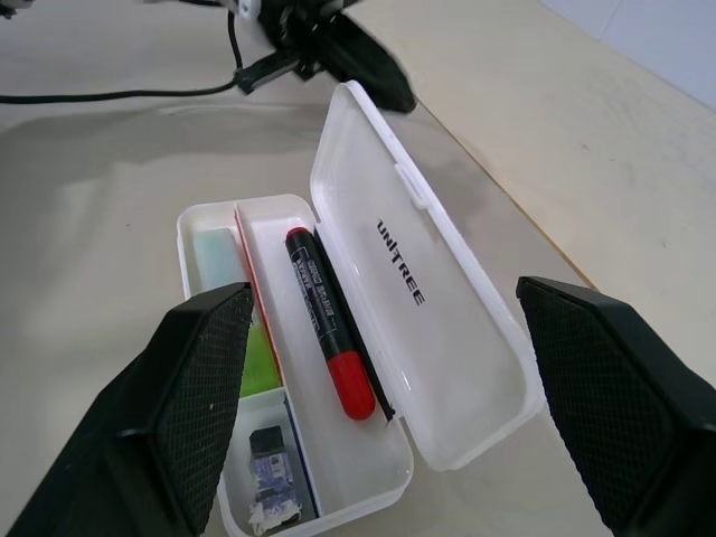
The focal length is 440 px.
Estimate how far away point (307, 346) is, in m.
0.239
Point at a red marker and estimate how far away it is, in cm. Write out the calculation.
Location: (328, 336)
Edges: (314, 329), (345, 318)
Size in the image = sqrt((345 - 314)^2 + (329 - 318)^2) = 33 px
Actual size: about 1.7 cm
Depth = focal length * actual size / size in the image = 440 * 1.7 / 33 = 22.7 cm
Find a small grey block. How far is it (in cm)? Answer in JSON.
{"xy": [269, 453], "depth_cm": 18.5}
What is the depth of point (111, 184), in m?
0.298
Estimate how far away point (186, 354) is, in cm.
6.7
